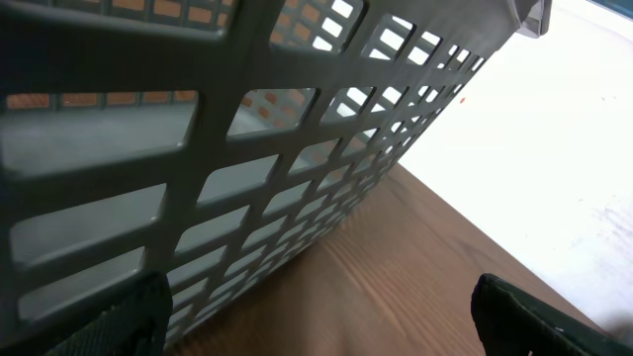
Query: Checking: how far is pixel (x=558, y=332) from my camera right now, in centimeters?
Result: 6.5 cm
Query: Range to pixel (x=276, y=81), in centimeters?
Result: 8.5 cm
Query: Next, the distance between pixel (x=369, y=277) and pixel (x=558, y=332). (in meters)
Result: 0.309 m
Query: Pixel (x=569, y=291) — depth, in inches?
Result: 21.4 in
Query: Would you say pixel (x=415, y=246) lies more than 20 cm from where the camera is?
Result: Yes
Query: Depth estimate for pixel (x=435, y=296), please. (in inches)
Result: 15.3 in
